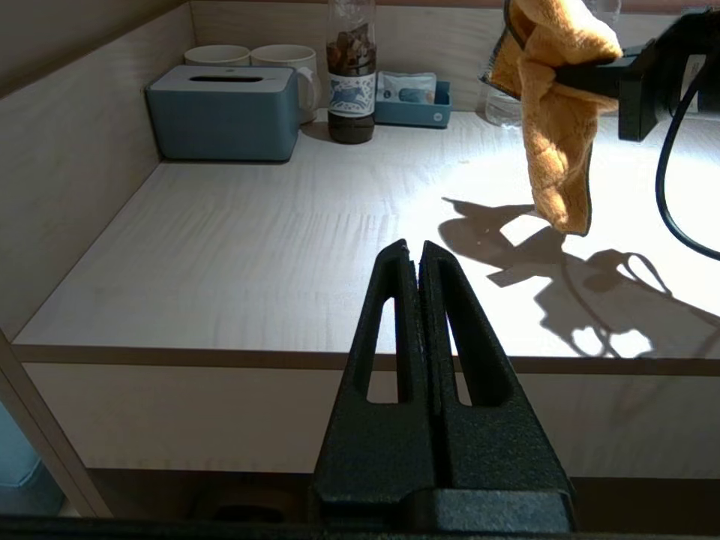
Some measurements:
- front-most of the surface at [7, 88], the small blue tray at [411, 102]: the surface at [7, 88]
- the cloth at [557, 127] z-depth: 38.3 centimeters
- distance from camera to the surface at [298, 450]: 43.2 centimeters
